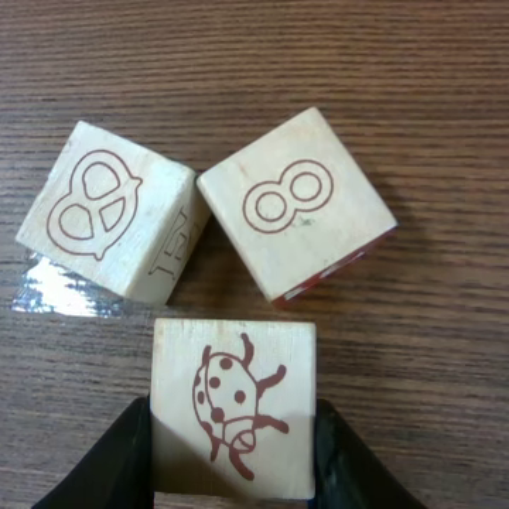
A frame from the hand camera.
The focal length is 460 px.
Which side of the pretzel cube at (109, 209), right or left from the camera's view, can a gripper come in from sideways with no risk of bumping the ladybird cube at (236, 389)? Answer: left
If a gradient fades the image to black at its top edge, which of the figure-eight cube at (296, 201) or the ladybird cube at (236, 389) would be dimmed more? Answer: the figure-eight cube
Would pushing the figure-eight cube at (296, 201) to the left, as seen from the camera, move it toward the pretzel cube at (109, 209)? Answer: yes
